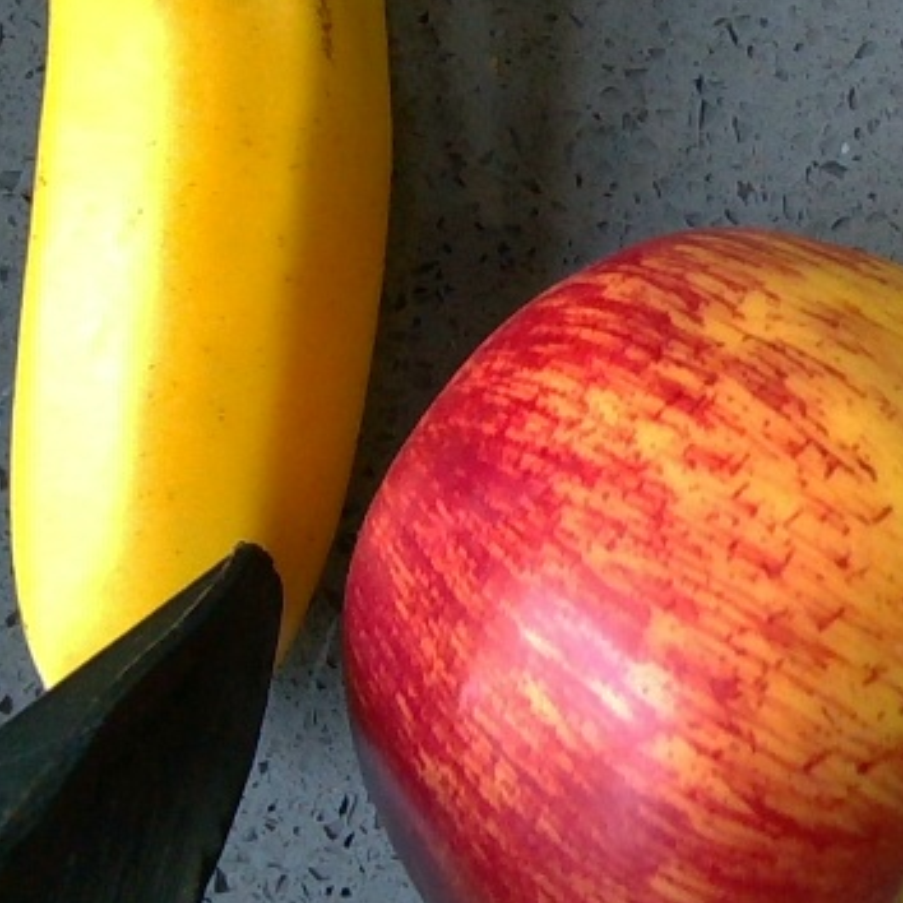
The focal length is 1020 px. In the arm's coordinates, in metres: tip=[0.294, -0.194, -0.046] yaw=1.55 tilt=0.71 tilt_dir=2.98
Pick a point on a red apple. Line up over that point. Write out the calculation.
Red apple: pixel (746, 587)
Where the gripper would land: (679, 582)
Gap right in the picture ≈ -0.003 m
Gap up in the picture ≈ 0.001 m
Picture right, in the arm's axes = (cos(yaw), sin(yaw)) = (cos(1.55), sin(1.55)) = (0.021, 1.000)
Picture up, in the arm's axes = (-sin(yaw), cos(yaw)) = (-1.000, 0.021)
Move = gap right * picture right + gap up * picture up = -0.003 * (0.021, 1.000) + 0.001 * (-1.000, 0.021) = (-0.001, -0.003) m
Goal = tip + move = (0.294, -0.194) + (-0.001, -0.003) = (0.293, -0.197) m
Distance to move = sqrt((-0.001)^2 + (-0.003)^2) = 0.003 m
Lined up already (within 0.02 m)? 0.003 < 0.02, so yes
